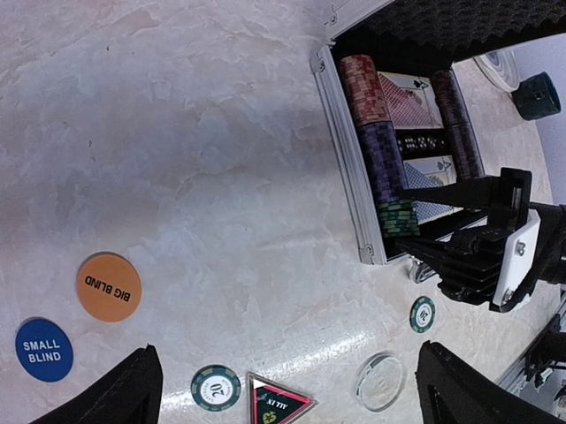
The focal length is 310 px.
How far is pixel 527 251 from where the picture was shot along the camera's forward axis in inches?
5.12

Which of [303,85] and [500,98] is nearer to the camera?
[303,85]

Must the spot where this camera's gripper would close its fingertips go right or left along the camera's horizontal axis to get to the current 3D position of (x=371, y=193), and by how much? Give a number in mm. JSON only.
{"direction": "right", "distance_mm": 72}

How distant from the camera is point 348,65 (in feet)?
0.850

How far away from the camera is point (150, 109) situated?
0.221 metres

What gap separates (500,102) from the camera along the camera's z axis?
45.4 centimetres

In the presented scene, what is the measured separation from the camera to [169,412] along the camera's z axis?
7.76 inches

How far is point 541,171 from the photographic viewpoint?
1.671ft

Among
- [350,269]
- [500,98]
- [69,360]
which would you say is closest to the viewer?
[69,360]

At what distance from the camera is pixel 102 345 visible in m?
0.186

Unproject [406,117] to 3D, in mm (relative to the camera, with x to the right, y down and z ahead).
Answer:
(126, -98, 295)

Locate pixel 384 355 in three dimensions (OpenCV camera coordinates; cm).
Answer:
(10.1, 14.4, 28.1)

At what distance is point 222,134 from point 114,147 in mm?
86

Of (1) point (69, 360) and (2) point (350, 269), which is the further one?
(2) point (350, 269)

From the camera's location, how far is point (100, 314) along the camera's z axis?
18.8 cm

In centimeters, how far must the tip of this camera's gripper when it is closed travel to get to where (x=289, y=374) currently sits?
16.9

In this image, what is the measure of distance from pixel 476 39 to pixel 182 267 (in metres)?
0.389

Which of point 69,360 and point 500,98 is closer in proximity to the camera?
point 69,360

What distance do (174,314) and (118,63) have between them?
0.206m

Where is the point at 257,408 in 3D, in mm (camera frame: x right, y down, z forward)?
(-21, 160, 221)

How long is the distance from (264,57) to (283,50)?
0.023m

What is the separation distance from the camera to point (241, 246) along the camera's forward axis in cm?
23.8

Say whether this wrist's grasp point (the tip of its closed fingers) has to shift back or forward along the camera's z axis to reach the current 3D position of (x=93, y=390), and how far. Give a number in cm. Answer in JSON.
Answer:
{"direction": "back", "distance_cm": 3.2}

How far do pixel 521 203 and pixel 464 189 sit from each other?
0.145ft

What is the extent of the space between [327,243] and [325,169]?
0.217ft

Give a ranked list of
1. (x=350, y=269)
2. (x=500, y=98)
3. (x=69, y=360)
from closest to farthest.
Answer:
(x=69, y=360) → (x=350, y=269) → (x=500, y=98)

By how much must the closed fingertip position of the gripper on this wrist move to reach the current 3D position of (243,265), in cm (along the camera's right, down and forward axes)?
(-3.2, -1.0, 14.3)
